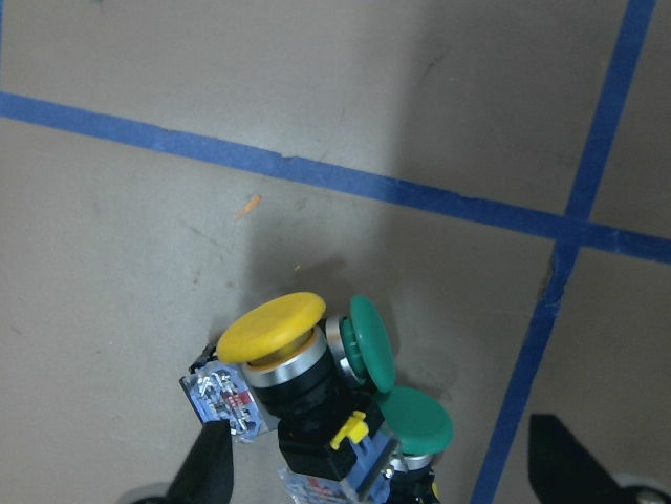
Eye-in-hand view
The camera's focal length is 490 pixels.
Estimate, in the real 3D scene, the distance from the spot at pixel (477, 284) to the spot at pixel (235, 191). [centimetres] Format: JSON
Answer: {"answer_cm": 10.7}
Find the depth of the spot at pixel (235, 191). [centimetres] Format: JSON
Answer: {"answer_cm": 19.8}
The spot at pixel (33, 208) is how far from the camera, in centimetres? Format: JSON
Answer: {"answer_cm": 20.3}
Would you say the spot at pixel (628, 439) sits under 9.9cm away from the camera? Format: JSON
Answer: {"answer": false}
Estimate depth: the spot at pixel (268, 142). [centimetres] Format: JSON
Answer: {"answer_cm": 19.3}
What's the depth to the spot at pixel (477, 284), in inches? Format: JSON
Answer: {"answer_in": 8.0}
